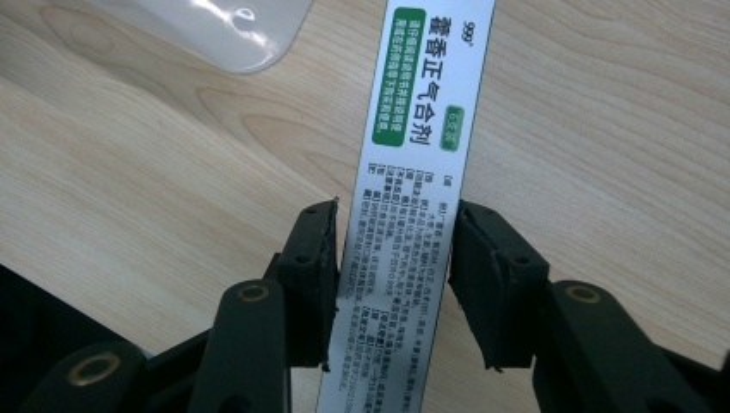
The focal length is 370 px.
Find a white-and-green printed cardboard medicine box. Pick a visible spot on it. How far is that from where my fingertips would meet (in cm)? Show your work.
Where the fingertips would meet: pixel (393, 235), depth ≈ 11.2 cm
White-and-green printed cardboard medicine box: pixel (414, 172), depth ≈ 8.8 cm
Forward = object depth − fingertip depth = 8.8 − 11.2 = -2.4 cm
Right of the fingertips ≈ 0.3 cm
Down from the fingertips ≈ -1.6 cm
Distance = √(forward² + right² + down²) = √((-2.4)² + 0.3² + (-1.6)²) = 2.9 cm
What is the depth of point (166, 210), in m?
0.197
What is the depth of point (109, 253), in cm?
19.9
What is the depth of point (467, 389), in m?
0.188
